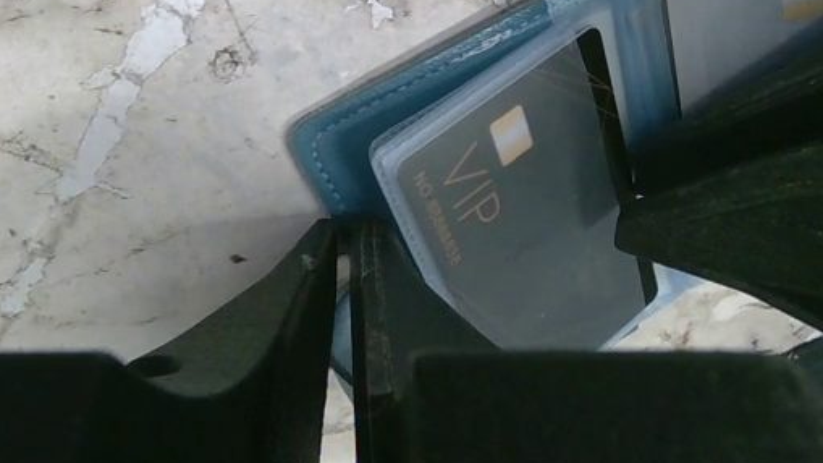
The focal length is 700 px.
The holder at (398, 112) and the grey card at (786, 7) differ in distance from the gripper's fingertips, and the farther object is the grey card.
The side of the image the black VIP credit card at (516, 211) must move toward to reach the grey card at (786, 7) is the right.
